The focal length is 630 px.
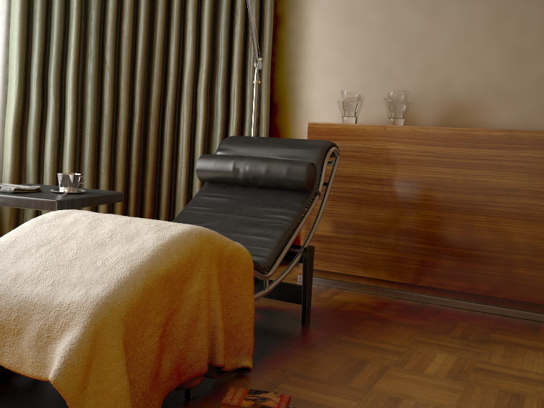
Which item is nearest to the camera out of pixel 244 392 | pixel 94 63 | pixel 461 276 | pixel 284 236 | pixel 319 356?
pixel 244 392

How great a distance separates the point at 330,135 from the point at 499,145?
866mm

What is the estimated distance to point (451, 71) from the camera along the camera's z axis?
3585 mm

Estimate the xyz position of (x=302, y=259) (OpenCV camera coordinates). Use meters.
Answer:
(0.13, 0.24, 2.74)

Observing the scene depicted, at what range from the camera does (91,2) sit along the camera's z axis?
3440 millimetres

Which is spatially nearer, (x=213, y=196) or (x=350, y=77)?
(x=213, y=196)

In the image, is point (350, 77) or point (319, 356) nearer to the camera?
point (319, 356)

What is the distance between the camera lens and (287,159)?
2812mm

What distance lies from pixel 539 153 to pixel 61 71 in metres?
2.54

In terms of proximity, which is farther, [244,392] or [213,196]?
[213,196]

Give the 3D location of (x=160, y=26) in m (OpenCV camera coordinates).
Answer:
(-0.65, -1.04, 3.61)

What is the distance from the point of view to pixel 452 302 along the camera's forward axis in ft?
10.7

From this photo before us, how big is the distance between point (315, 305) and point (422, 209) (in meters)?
0.74

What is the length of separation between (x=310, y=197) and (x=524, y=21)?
165 cm

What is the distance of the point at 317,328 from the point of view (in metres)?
2.76

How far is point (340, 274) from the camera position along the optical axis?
11.6ft

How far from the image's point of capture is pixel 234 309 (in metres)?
2.14

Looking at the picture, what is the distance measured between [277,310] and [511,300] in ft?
3.74

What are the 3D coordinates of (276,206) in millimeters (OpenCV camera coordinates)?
(18, 11, 2756)

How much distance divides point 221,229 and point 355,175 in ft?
3.32

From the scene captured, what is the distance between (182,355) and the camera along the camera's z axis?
1874 mm

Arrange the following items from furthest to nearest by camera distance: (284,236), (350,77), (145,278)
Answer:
(350,77) → (284,236) → (145,278)

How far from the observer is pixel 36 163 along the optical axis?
346 centimetres
